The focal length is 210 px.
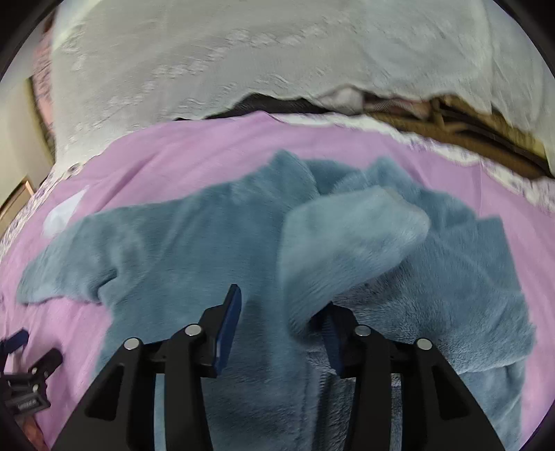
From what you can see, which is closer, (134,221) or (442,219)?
(442,219)

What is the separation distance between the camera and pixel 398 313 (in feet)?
0.38

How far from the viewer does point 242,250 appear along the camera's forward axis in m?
0.17

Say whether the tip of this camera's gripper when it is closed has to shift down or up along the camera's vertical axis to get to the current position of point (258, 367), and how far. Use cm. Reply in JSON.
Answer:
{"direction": "down", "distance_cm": 3.9}

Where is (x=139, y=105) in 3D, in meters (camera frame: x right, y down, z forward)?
(-0.416, -0.389, 0.445)

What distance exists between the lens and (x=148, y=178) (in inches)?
10.60

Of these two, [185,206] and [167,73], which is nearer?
[185,206]

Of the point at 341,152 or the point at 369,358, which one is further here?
the point at 341,152

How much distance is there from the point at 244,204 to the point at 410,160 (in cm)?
20.6

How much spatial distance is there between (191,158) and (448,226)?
34.2 cm

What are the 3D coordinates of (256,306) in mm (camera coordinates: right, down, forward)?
(-15, 46, 134)

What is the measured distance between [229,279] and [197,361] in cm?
9.0

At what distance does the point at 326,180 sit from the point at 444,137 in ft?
1.20

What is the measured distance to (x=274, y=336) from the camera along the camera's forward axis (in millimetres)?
119

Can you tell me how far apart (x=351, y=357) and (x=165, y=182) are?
0.30 m

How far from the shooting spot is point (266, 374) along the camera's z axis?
103 millimetres

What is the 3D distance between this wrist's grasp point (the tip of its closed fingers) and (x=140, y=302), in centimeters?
11.3

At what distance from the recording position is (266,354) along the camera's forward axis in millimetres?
111

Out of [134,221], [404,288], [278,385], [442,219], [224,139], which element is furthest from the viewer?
[224,139]

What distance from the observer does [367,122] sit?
32.1 centimetres

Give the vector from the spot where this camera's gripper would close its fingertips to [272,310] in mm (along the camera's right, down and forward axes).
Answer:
(-5, 11, 2)

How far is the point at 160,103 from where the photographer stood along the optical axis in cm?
44.7

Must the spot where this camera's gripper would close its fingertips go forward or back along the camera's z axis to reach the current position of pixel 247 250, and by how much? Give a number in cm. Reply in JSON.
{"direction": "forward", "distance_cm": 3.6}

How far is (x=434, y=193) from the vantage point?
177 millimetres

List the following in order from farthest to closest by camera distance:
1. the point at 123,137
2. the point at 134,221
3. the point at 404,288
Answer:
the point at 123,137 > the point at 134,221 > the point at 404,288

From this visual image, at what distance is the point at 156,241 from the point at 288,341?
0.15m

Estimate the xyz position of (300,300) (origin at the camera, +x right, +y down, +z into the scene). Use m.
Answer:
(0.011, 0.033, 0.109)
